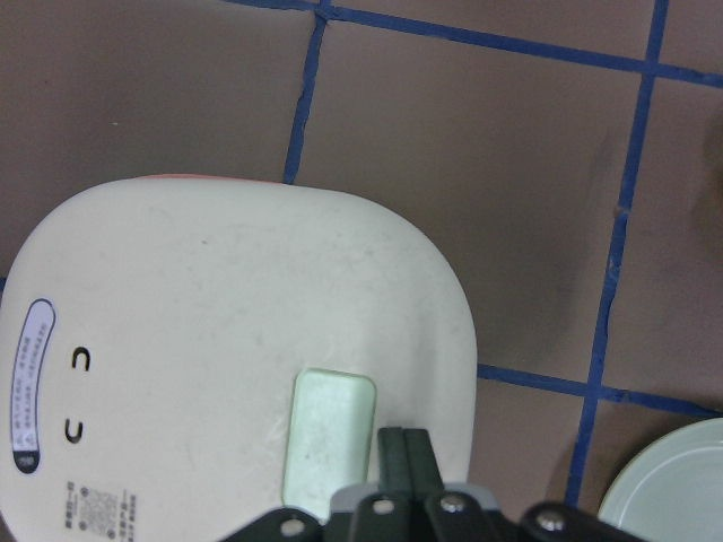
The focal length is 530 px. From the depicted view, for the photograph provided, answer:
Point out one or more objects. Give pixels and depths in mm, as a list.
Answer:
- button [329,435]: 193 mm

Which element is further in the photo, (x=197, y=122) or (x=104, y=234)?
(x=197, y=122)

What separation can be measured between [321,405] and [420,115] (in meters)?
0.258

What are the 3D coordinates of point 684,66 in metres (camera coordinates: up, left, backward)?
(0.151, -0.235, -0.383)

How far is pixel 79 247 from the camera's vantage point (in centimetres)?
22.0

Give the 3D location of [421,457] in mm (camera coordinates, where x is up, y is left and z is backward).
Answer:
(-50, -15, -139)

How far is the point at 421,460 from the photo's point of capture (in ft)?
0.452

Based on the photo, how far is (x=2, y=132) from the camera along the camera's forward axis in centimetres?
38.8

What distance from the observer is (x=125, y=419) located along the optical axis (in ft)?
0.677

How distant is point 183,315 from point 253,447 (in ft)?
0.191

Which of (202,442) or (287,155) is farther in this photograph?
(287,155)

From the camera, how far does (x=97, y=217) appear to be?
22.2 centimetres

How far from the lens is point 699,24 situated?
0.383 meters

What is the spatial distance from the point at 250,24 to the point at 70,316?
26.8 cm

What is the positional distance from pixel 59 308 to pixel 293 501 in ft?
0.406

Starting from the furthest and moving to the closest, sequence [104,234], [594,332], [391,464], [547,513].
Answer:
[594,332] → [104,234] → [391,464] → [547,513]

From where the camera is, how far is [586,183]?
0.383 metres

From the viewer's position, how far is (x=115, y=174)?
38.7 centimetres
